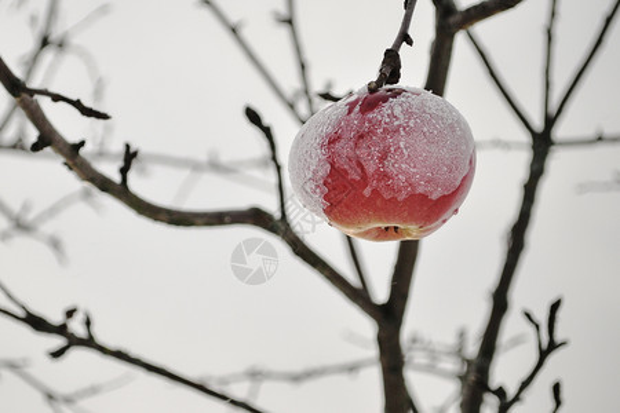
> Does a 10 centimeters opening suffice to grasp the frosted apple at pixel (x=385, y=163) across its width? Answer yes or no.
yes
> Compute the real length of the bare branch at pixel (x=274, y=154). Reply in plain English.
The overall length of the bare branch at pixel (x=274, y=154) works out to 5.0 centimeters.
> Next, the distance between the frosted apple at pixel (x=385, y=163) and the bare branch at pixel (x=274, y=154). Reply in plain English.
Measured in 3D, the distance from the frosted apple at pixel (x=385, y=163) to the bare branch at pixel (x=274, y=154) is 6.6 centimeters.
